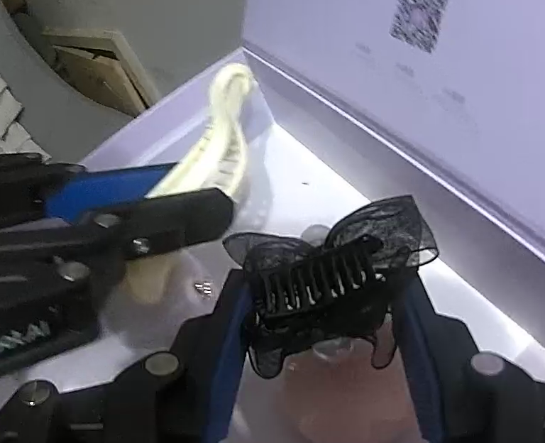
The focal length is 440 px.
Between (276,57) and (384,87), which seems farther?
(276,57)

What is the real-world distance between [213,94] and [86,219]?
8.4 cm

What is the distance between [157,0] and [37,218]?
1.630 ft

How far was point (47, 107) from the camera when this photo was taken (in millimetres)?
752

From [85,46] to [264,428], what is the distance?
33.73 inches

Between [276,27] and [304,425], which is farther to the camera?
[276,27]

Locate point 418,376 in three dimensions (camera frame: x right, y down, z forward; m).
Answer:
(0.030, 0.034, 0.086)

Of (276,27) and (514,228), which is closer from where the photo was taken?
(514,228)

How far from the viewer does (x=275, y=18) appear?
7.29 inches

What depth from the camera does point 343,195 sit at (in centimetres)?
21.1

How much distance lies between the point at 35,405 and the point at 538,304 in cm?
14.2

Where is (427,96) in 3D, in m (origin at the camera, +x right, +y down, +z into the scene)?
(0.048, -0.039, 0.126)

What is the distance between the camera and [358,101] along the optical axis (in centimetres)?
15.4

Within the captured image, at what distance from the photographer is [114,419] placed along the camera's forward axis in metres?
0.068

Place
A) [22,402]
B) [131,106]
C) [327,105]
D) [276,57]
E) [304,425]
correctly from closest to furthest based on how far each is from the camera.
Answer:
[22,402]
[304,425]
[327,105]
[276,57]
[131,106]

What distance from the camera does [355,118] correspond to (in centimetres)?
15.9

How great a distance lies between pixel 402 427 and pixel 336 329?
0.160ft

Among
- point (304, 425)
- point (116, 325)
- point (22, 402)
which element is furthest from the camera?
point (116, 325)

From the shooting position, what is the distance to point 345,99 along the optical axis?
16.0cm

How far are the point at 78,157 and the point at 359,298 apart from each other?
801 millimetres

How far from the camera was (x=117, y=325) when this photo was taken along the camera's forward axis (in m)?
0.213

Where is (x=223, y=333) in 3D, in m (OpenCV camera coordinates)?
(-0.011, 0.025, 0.096)

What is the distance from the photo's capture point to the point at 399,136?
0.143 metres
